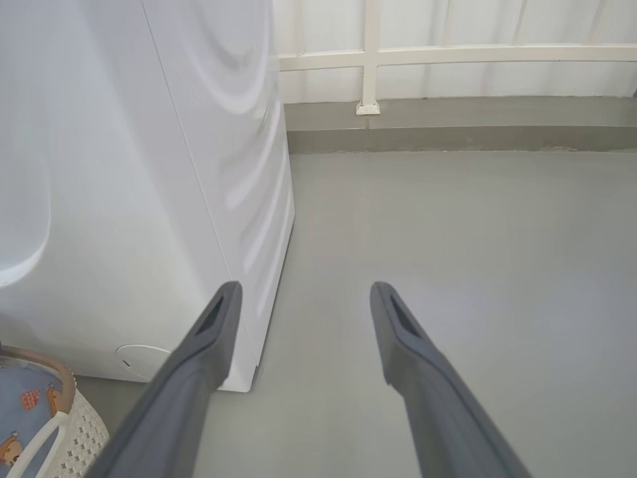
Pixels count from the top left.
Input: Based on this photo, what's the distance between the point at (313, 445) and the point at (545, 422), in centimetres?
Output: 27.3 cm
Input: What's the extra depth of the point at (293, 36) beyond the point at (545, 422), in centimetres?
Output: 45.2 cm
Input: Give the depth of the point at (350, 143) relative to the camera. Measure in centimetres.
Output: 90.0 cm
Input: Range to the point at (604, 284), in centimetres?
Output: 53.5 cm
